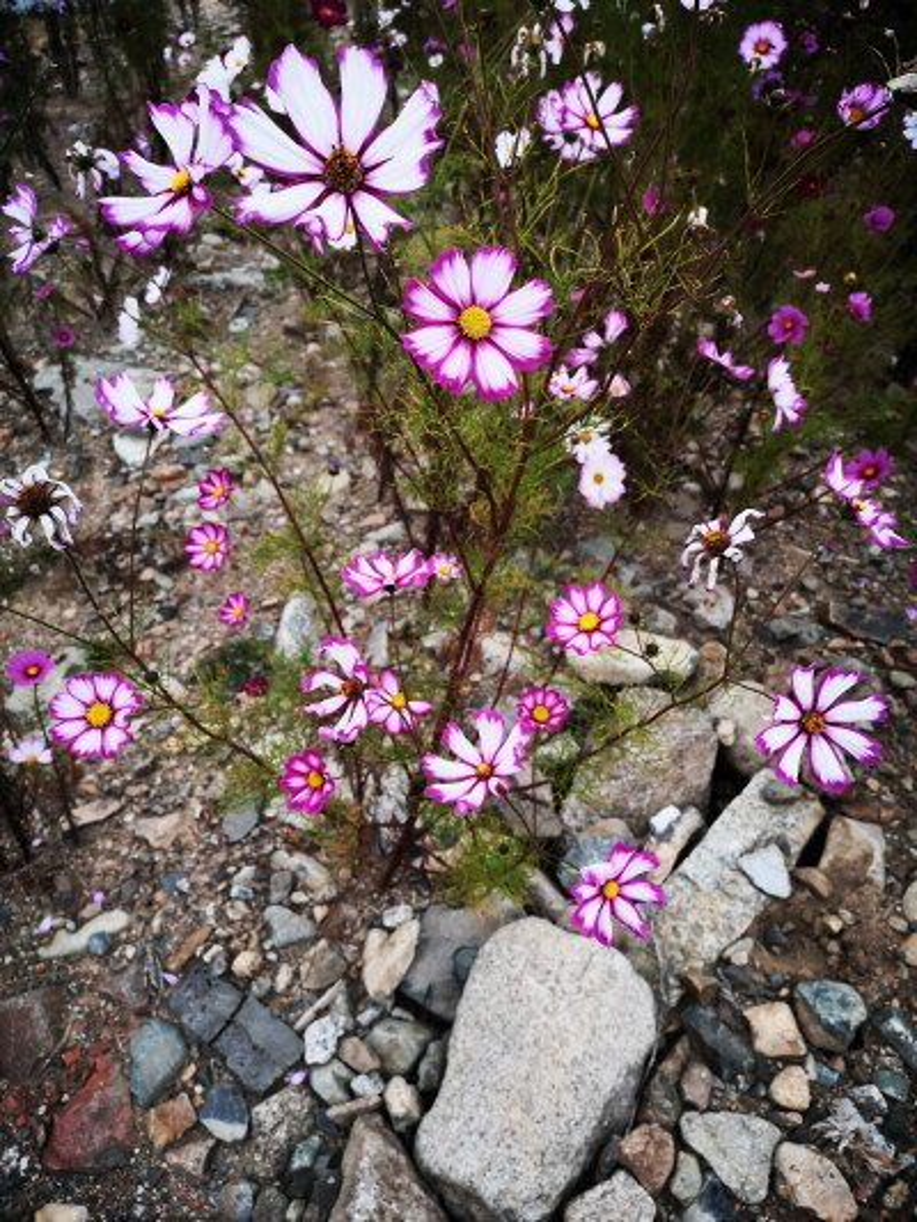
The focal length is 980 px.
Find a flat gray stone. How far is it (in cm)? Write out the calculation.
Position in the image: (723, 879)
Opposite edges: (649, 977), (796, 789)
Size in the image = √((796 − 649)² + (977 − 789)²) = 239 px
Actual size ≈ 15.9 cm
Depth = focal length × actual size ÷ size in the image = 980 × 15.9 ÷ 239 = 65.2 cm
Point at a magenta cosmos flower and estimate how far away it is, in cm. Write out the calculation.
Position in the image: (335, 147)
Opposite edges: (237, 150), (441, 141)
Size in the image = √((441 − 237)² + (150 − 141)²) = 204 px
Actual size ≈ 7.5 cm
Depth = focal length × actual size ÷ size in the image = 980 × 7.5 ÷ 204 = 36.0 cm
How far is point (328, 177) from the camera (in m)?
0.366
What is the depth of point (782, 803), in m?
0.682
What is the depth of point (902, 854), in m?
0.667
